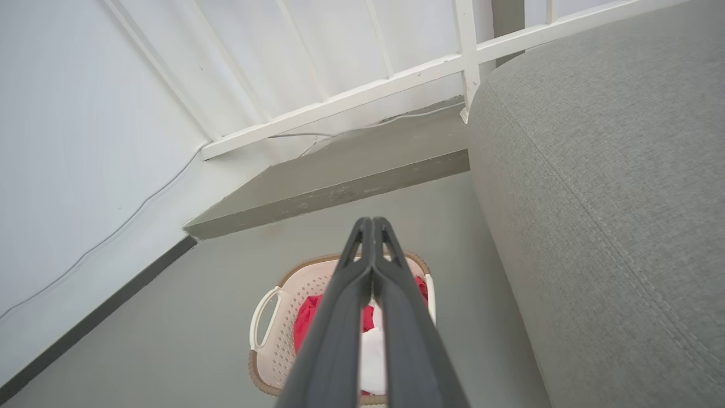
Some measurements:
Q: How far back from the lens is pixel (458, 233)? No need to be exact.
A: ~62 centimeters
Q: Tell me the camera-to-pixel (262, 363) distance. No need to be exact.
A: ~42 centimeters
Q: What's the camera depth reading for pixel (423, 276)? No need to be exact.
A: ~44 centimeters
